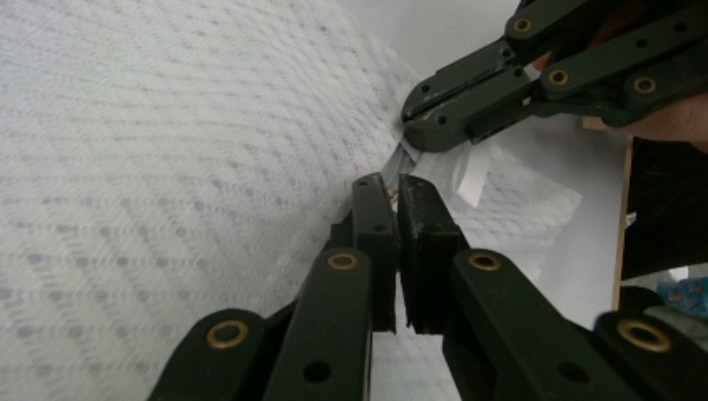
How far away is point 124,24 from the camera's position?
0.338 ft

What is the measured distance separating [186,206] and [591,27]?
5.90 inches

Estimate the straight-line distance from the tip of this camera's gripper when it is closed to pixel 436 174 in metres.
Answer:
0.04

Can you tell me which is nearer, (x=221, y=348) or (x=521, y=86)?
(x=221, y=348)

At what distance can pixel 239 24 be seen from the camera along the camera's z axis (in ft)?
0.40

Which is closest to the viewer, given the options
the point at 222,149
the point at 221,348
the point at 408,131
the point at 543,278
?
the point at 221,348

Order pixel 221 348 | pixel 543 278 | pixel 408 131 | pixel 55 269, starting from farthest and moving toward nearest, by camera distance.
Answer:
1. pixel 543 278
2. pixel 408 131
3. pixel 55 269
4. pixel 221 348

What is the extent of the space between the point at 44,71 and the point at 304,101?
0.07 metres

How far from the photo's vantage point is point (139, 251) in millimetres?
89

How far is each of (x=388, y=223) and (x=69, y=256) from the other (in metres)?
0.07

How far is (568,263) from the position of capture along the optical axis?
0.551ft

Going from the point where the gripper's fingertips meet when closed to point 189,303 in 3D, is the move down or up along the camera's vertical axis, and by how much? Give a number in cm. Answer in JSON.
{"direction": "down", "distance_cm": 2.4}

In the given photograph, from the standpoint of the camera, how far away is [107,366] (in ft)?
0.27

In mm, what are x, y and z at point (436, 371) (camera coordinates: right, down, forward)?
(26, 54, 114)

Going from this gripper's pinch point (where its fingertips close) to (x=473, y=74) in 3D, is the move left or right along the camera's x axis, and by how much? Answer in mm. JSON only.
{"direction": "right", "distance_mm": 30}

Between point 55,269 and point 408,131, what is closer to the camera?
point 55,269

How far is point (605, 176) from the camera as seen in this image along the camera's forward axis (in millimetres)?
203

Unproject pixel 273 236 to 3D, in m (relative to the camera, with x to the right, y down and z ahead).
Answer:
(-0.024, 0.010, 0.106)

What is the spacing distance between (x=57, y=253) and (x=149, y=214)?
2.0 centimetres

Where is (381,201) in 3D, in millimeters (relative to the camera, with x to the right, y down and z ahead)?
(7, 0, 89)

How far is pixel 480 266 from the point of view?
68 millimetres

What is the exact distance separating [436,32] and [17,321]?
176 mm

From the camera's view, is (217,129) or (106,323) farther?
(217,129)

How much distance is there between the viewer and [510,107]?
4.77 inches

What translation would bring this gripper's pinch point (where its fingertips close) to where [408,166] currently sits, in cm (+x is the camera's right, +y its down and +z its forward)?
(1.0, -1.5, 2.5)

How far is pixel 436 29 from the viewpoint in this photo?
0.553 feet

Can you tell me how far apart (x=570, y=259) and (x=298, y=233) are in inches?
5.27
